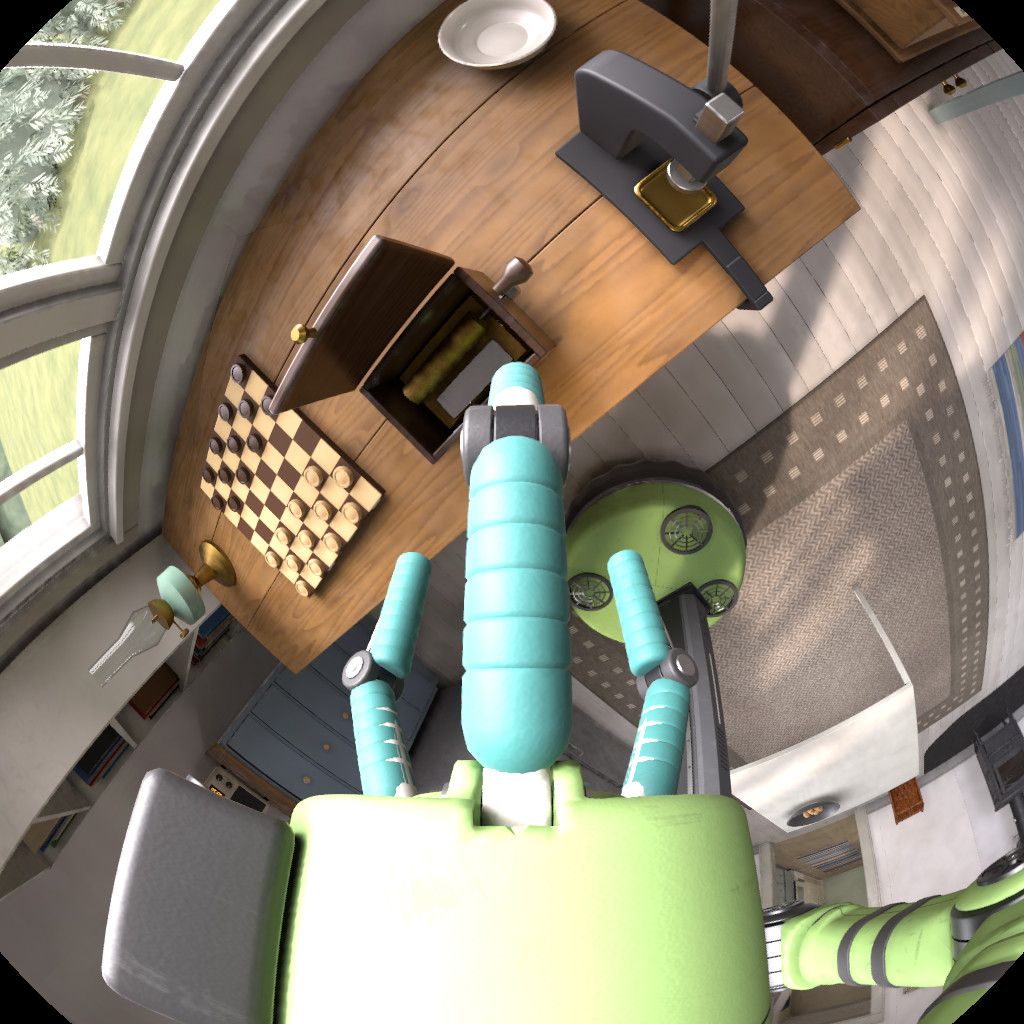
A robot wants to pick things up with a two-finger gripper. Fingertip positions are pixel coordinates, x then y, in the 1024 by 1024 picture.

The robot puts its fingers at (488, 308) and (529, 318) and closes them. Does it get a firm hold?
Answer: No

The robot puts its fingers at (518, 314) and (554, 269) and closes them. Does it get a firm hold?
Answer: No

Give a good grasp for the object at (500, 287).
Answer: [[512, 243], [518, 313]]

